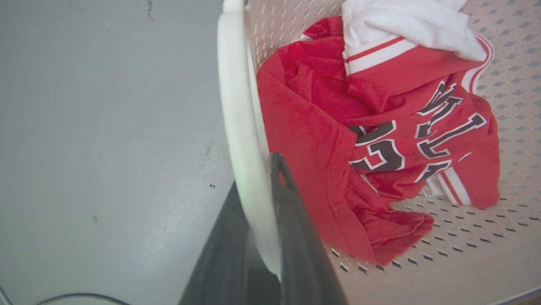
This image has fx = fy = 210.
Which is more close to camera, pixel (441,155) or pixel (54,237)? Format: JSON
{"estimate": "pixel (441,155)"}
How far apart, point to point, are pixel (192,73) and pixel (441,155)? I need it in millimeters. Format: JSON
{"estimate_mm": 399}
Camera distance of pixel (115,30)? I need it in millimeters. Format: JSON
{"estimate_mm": 382}
How far from the camera would you say pixel (174,100) is? I need it in millimeters. Format: JSON
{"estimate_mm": 385}
Is pixel (182,171) in excess of 200 millimetres from the lens? Format: JSON
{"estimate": true}
